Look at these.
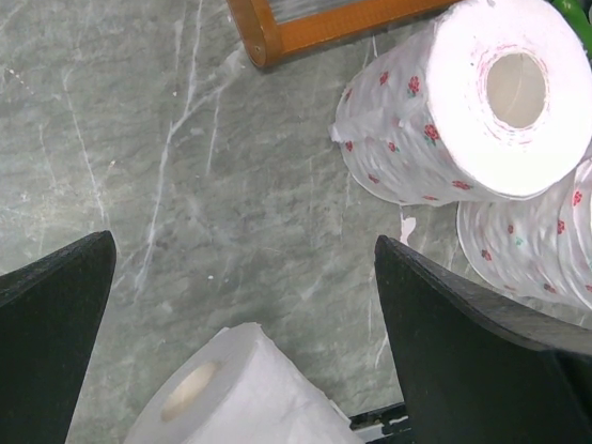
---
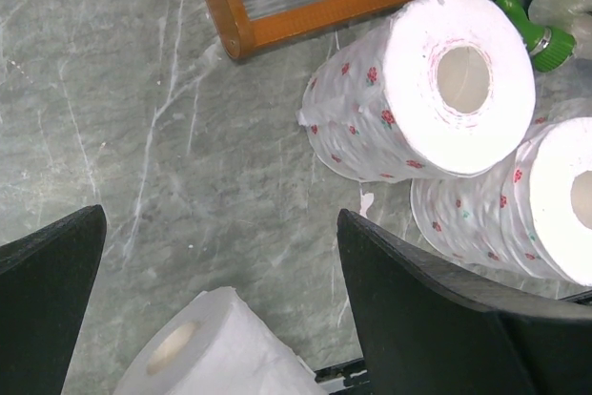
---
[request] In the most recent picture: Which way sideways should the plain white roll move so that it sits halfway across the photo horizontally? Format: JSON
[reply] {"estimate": "left"}
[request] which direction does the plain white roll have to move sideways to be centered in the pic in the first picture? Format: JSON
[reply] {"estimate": "left"}
